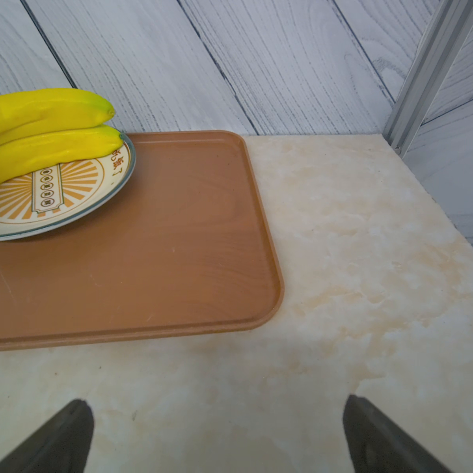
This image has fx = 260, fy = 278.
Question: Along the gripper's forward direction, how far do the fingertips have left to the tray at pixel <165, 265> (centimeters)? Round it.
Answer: roughly 13 cm

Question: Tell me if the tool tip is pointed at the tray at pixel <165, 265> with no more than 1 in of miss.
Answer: no

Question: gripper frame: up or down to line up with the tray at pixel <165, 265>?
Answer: down

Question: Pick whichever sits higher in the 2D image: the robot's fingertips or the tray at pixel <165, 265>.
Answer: the tray at pixel <165, 265>

